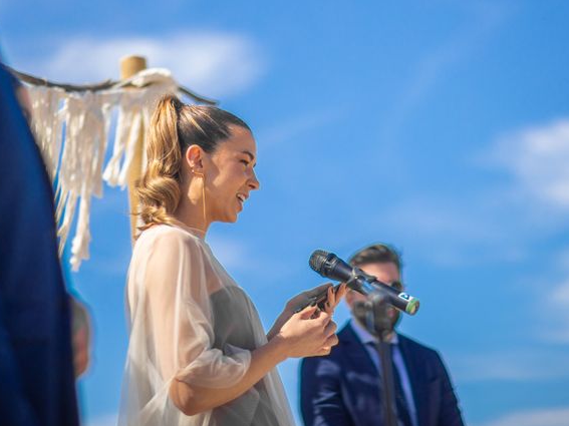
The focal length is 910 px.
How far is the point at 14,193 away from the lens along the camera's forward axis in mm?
1467

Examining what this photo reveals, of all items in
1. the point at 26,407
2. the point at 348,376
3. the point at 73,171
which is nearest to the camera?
the point at 26,407

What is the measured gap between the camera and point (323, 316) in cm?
260

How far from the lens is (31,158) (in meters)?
1.51

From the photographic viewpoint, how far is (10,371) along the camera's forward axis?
1378mm

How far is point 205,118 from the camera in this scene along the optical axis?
2.81 meters

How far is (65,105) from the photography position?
515 cm

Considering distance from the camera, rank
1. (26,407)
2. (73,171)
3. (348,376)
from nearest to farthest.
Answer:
1. (26,407)
2. (348,376)
3. (73,171)

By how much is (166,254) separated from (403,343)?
6.66 feet

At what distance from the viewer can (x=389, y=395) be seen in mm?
2397

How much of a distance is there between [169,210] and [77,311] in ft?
3.94

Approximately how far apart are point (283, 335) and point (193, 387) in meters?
0.30

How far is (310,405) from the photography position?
13.3ft

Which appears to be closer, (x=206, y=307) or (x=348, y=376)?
(x=206, y=307)

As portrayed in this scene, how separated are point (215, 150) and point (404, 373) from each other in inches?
71.8

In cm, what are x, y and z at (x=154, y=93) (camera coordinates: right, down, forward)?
(-76, -69, 532)

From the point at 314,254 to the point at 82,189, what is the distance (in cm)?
244

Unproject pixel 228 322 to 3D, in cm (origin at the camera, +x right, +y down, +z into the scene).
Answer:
(-16, 31, 258)

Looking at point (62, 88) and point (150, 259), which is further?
point (62, 88)

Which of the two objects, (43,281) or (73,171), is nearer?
(43,281)

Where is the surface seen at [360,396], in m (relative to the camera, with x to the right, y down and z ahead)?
(0.34, 0.81, 4.02)

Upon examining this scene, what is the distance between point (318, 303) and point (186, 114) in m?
0.73

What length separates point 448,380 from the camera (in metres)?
4.28
